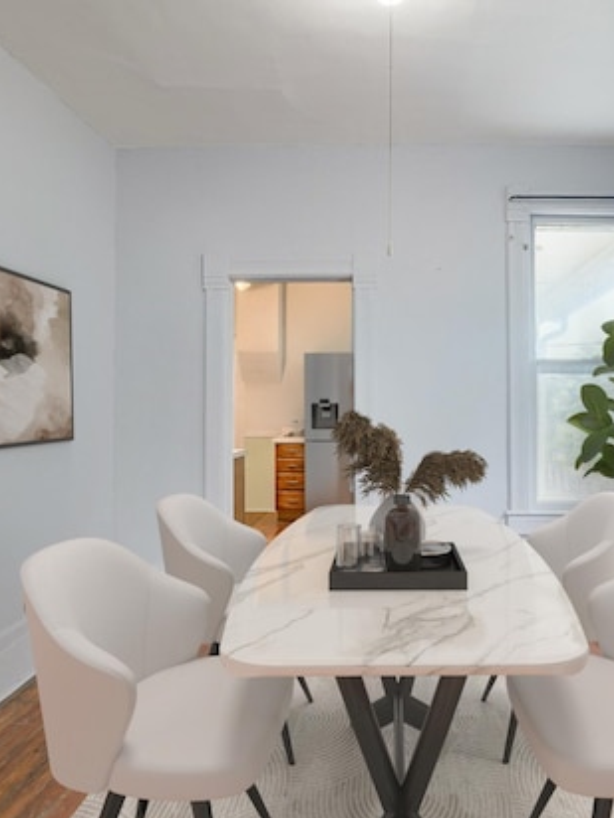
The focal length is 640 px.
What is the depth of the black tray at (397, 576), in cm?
163.9
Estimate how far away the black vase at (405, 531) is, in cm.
167.8
